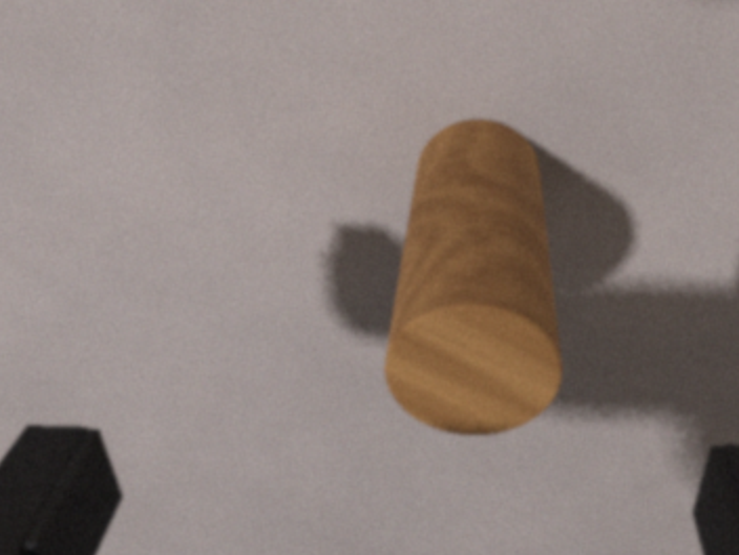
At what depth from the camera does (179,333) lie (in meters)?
0.250

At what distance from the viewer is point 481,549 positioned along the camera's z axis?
0.300 metres

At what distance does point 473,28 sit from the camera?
179 mm

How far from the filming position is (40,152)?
217mm

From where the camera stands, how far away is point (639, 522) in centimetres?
28.0

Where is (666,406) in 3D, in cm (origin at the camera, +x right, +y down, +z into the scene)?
(9.7, 4.2, 24.5)

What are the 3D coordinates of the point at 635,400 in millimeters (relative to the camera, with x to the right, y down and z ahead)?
(86, 40, 245)

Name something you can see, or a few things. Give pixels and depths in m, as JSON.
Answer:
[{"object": "cylinder", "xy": [475, 286], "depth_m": 0.137}]

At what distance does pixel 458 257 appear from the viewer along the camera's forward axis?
5.72 inches

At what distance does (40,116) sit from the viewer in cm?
21.0

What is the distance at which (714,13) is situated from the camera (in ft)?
0.552
